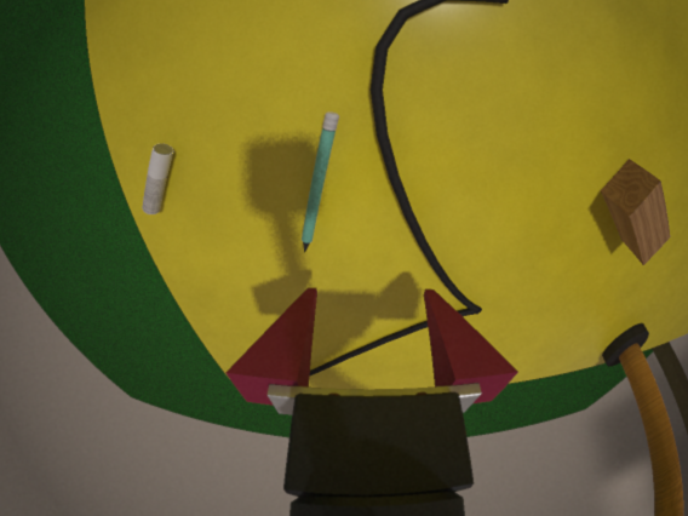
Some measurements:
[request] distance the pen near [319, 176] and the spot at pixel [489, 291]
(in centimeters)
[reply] ~16.2 centimetres
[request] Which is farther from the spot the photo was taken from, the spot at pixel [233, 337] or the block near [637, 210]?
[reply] the spot at pixel [233, 337]
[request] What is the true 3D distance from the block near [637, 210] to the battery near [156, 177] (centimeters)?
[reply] ~31.0 centimetres
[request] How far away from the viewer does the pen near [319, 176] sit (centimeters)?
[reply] ~14.8 centimetres
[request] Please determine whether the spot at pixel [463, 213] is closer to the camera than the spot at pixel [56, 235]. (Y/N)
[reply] Y
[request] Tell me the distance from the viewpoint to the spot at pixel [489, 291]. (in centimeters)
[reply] ~20.6 centimetres
